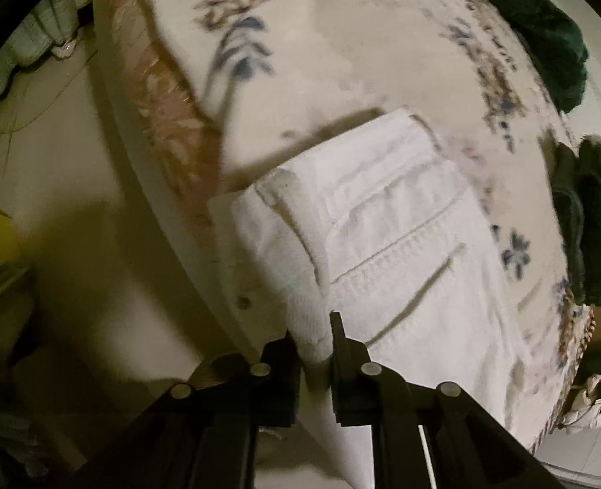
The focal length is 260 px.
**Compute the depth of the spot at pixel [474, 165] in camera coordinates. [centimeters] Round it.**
The camera is 20 centimeters from the spot at pixel [474, 165].

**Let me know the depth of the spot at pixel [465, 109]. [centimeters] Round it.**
20 centimeters or so.

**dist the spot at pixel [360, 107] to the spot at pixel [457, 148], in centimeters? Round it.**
My estimate is 10 centimeters.

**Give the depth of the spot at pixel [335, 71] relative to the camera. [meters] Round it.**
Somewhere near 0.16 meters.

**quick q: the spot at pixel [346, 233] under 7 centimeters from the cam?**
No

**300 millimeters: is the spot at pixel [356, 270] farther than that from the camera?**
No

